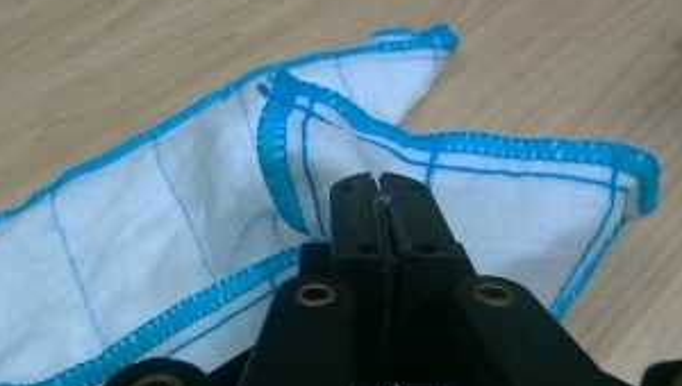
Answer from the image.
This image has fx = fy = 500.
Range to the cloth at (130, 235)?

18.8 centimetres

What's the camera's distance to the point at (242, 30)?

27.3 centimetres

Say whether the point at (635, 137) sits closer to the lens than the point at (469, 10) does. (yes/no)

Yes

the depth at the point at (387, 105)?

22.5 centimetres

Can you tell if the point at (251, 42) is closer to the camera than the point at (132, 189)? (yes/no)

No

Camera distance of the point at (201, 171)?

19.7 centimetres

